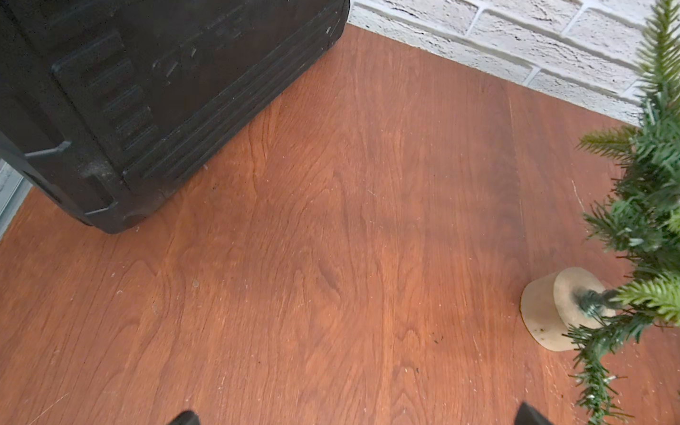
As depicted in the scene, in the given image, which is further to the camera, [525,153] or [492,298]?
[525,153]

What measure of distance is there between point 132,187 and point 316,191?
6.35 inches

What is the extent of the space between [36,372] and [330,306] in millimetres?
222

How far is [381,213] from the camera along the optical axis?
35.1cm

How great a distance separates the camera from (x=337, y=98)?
40.8cm

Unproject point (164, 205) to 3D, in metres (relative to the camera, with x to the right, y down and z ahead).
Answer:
(-0.162, -0.005, 0.309)

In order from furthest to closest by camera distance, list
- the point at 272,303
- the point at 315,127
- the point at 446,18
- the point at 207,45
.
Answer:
the point at 446,18 > the point at 315,127 > the point at 272,303 > the point at 207,45

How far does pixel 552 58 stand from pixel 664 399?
45.5 cm

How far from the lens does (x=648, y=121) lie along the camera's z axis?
18.6 cm

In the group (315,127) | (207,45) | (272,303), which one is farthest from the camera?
(315,127)

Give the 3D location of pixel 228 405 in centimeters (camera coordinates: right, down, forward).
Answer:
(-8.8, 14.4, 25.1)

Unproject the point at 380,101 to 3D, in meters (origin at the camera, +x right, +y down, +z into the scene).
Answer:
(0.054, -0.132, 0.422)

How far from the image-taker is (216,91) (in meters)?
0.272

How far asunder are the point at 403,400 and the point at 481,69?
0.484 meters

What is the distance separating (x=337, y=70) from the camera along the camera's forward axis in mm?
428

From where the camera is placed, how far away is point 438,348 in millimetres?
300

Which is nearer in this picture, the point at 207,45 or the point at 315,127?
the point at 207,45

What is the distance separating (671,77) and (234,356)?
13.91 inches

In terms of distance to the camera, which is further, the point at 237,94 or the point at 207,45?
the point at 237,94

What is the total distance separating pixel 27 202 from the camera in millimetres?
290

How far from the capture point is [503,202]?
15.51 inches

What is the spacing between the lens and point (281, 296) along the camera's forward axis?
29.4 centimetres

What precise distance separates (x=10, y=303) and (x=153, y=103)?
0.187 m
